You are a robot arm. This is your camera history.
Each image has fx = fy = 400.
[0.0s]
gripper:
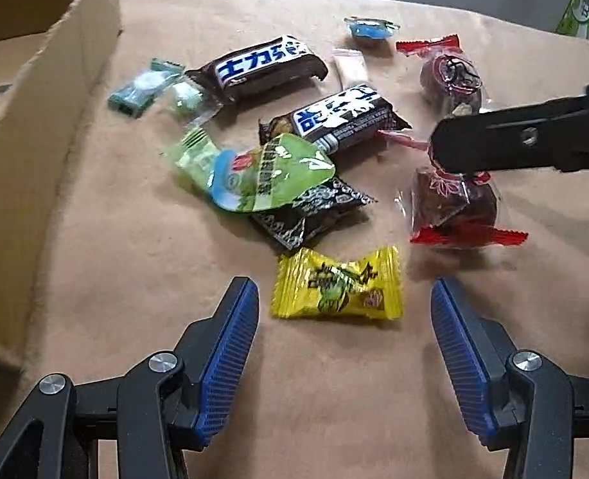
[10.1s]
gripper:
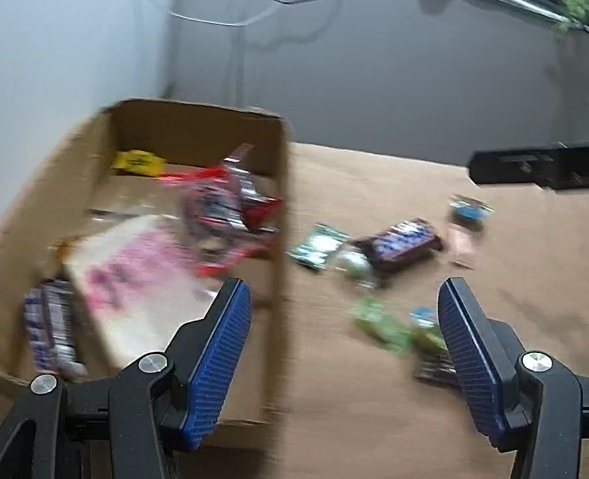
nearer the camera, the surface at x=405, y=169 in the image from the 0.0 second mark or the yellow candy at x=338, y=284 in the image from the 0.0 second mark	the yellow candy at x=338, y=284 in the image from the 0.0 second mark
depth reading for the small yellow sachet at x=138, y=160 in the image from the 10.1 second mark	33 cm
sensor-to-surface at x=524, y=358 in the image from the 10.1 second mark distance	7 cm
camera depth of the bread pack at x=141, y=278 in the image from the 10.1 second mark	21 cm
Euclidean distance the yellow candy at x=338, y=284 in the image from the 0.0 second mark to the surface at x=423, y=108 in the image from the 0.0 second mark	14 cm
